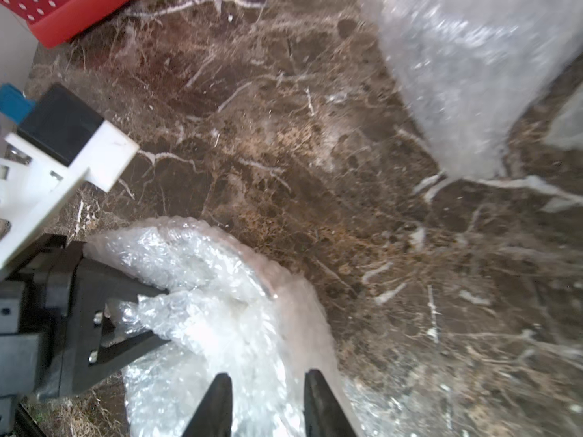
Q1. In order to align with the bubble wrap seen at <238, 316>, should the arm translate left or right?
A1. Left.

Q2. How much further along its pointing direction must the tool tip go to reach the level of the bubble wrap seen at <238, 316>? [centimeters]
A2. 4.8 cm.

